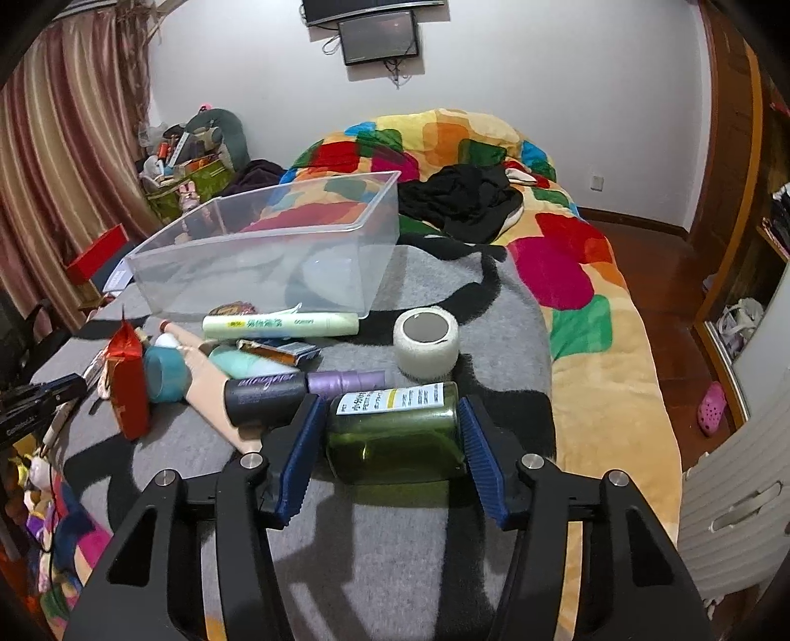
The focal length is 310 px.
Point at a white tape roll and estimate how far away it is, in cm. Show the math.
Pixel: (426, 332)
Edges: (393, 343), (458, 343)
Apparent size = 458 - 393 = 65 px
Real size ~ 3.6 cm
Distance = focal length * real size / apparent size = 310 * 3.6 / 65 = 17.2 cm
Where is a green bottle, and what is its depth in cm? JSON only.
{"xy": [399, 435], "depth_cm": 10.3}
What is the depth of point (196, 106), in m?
1.34
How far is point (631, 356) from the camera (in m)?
0.31
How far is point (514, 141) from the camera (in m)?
0.74
